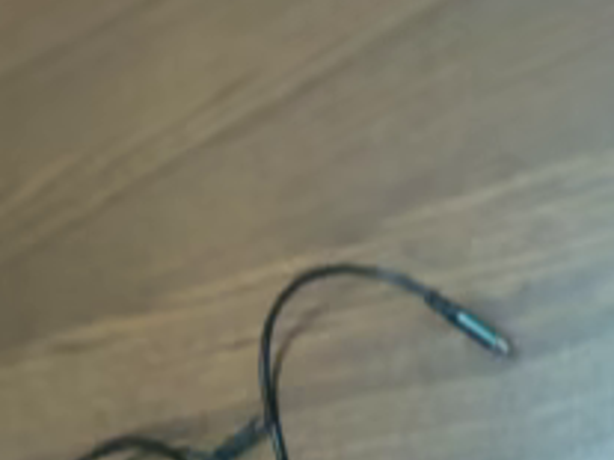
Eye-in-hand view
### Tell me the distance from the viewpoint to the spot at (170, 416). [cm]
~52.8 centimeters.

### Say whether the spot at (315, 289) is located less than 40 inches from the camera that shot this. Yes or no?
Yes.

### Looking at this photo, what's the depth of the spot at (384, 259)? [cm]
~49.4 centimeters.

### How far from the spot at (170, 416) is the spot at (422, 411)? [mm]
~150 millimeters.

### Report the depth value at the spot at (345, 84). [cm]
~54.1 centimeters.

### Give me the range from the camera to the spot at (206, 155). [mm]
~575 millimeters.

